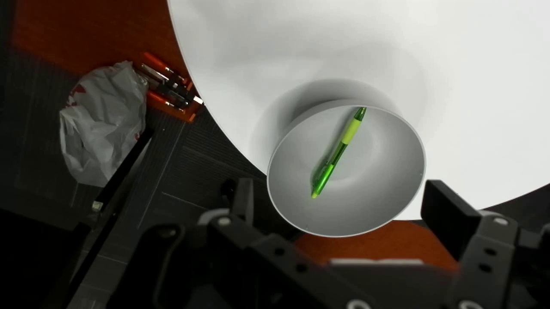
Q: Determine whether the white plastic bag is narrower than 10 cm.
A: no
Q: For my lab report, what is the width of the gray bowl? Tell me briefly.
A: About 15.5 cm across.
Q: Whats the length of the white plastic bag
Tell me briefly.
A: Somewhere around 35.2 cm.
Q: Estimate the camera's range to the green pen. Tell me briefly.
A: About 37.4 cm from the camera.
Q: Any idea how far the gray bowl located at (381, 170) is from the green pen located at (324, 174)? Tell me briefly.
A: Roughly 6.9 cm in a straight line.
